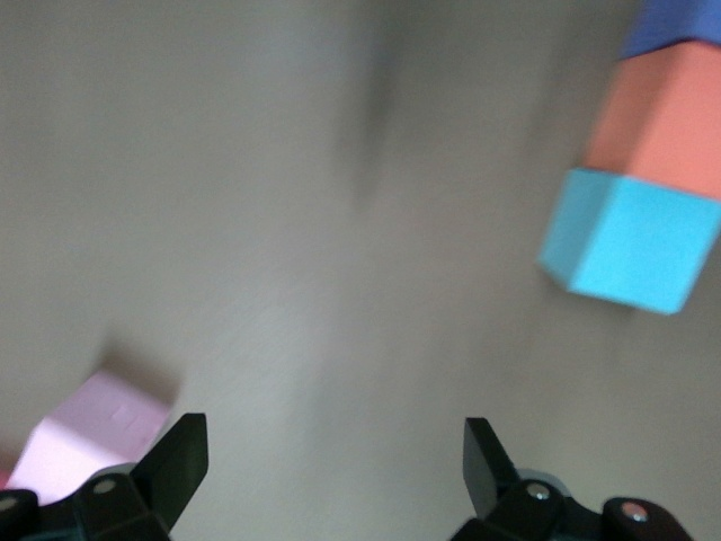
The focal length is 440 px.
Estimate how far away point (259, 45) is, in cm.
25.0
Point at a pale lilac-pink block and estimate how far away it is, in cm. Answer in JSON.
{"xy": [108, 423], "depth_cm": 30.0}
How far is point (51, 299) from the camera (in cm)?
30.5
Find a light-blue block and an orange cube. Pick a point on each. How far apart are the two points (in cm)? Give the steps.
Light-blue block: at (629, 241), depth ~ 22.0 cm
Orange cube: at (657, 134), depth ~ 20.6 cm
Gap in the image plane ~ 5.0 cm
Depth gap = 22.0 - 20.6 = 1.4 cm
Total distance = sqrt(gap in the image plane**2 + depth gap**2) = sqrt(5.0**2 + 1.4**2) = 5.2 cm
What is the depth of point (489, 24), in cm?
24.1
